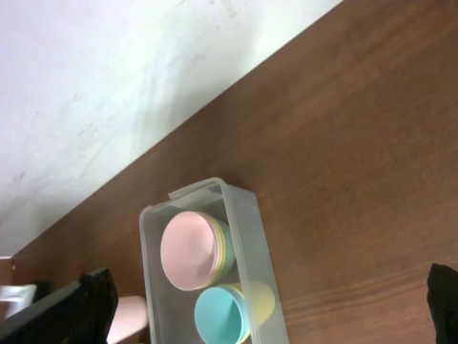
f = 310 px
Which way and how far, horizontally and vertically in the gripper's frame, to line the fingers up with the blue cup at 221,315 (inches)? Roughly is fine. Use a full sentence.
Aligning the claw with the blue cup at 221,315 in the gripper's own frame takes 2 in to the left and 10 in down.
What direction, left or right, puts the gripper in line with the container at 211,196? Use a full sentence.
To center on the container at 211,196, the arm must translate left.
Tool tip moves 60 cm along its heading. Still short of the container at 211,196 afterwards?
no
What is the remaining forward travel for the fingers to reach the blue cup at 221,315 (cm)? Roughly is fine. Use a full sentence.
Depth-wise, along the approach, the blue cup at 221,315 lies in front of the fingers by 21 cm.
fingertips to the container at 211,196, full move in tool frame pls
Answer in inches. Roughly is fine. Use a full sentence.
The fingertips will meet the container at 211,196 after a gripper-frame move of 3 in to the left, 7 in down and 14 in forward.
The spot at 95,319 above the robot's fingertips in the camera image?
No.
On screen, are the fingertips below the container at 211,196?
Yes.
